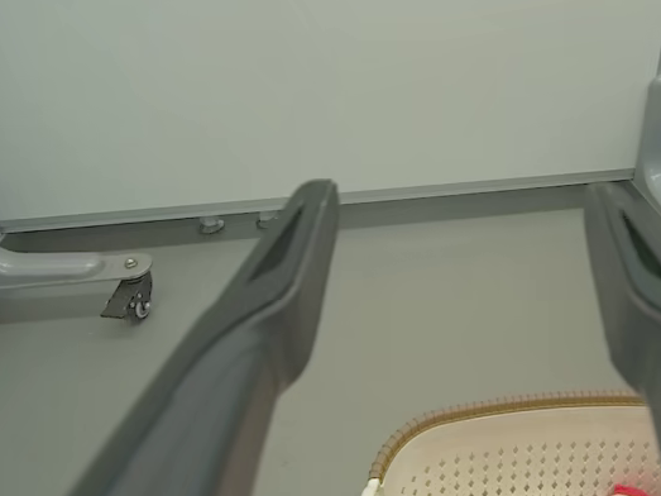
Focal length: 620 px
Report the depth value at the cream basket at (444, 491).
54.1 cm
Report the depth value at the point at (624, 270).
8.3 cm
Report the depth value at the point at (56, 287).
84.5 cm
